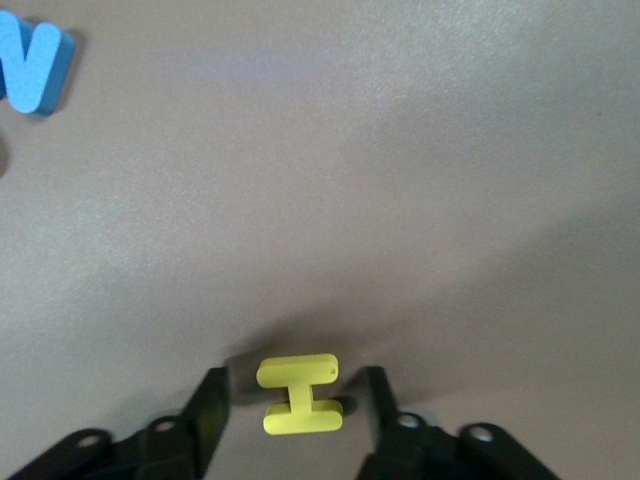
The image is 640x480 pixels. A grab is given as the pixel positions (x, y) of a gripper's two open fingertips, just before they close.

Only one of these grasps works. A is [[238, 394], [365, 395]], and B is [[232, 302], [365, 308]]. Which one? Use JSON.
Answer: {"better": "A", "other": "misses"}

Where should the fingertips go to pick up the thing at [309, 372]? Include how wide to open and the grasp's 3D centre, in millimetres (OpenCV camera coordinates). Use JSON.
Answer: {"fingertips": [[236, 395], [368, 385]], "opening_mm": 53, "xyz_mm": [-8, 59, 154]}

